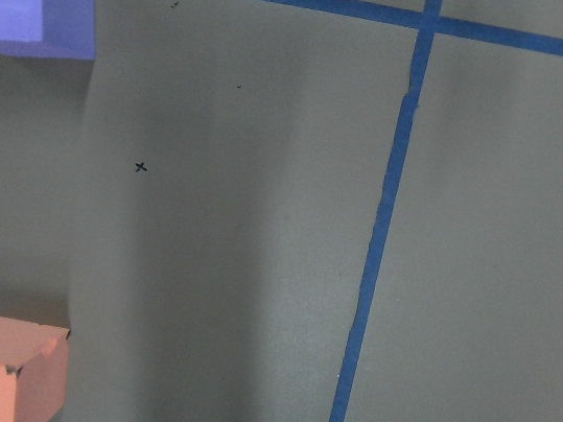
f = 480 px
Give me the depth of the spot at <182, 62>. Report lengths in cm. Just the number.
Answer:
31.2
Give me the depth of the spot at <172, 267>. Report lengths in cm. Just the number.
Answer:
33.3
Give me the depth of the spot at <208, 3>. Report lengths in cm. Just the number.
Answer:
30.6
